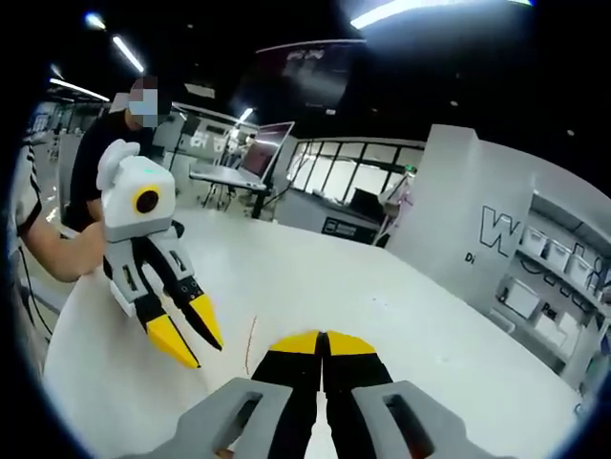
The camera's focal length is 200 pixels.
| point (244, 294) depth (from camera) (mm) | 315 |
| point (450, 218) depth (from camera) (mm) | 2283 |
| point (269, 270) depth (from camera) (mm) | 428 |
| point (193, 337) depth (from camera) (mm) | 187 |
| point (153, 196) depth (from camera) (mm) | 120 |
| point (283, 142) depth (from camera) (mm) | 621 |
